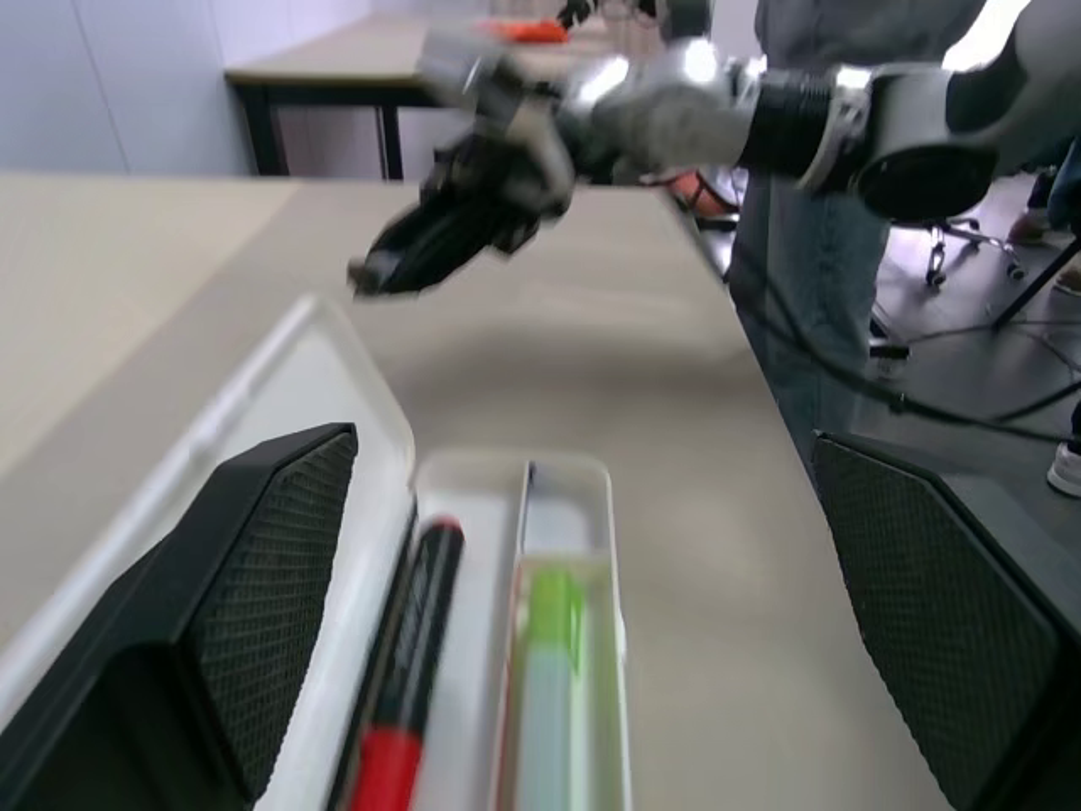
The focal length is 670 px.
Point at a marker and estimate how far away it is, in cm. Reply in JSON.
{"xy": [392, 747], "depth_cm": 19.1}
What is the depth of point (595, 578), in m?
0.255
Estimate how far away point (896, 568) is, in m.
0.079
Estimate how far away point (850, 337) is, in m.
1.044
